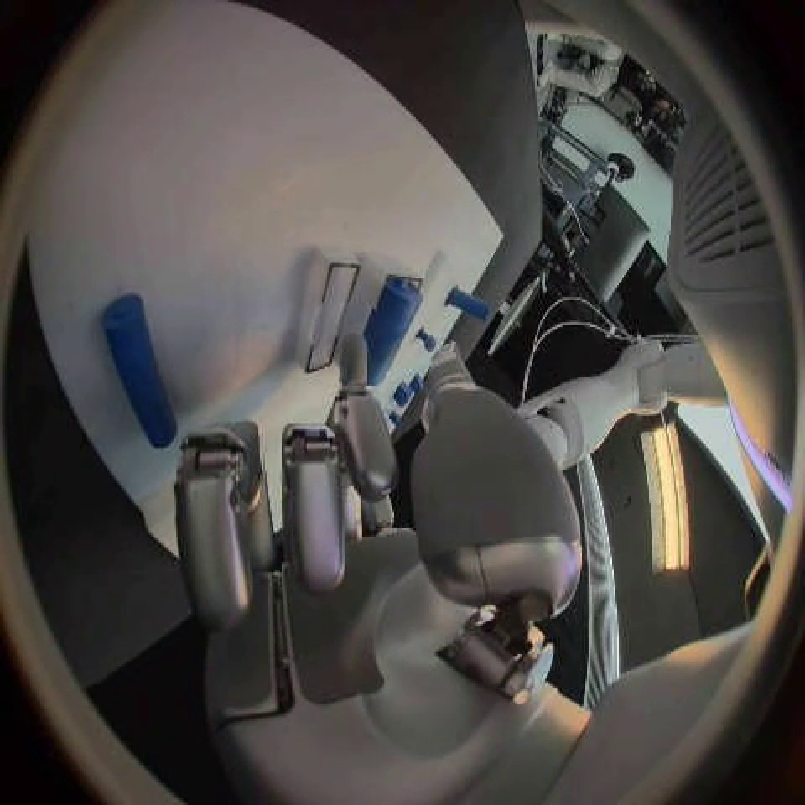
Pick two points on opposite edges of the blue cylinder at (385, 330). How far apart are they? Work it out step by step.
Actual size: about 2.2 cm
Endpoints: (368, 322), (401, 338)
Apparent size = sqrt((401 - 368)^2 + (338 - 322)^2) = 37 px
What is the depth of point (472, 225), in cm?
18.8
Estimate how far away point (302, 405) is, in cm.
16.0
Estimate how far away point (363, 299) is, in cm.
12.0
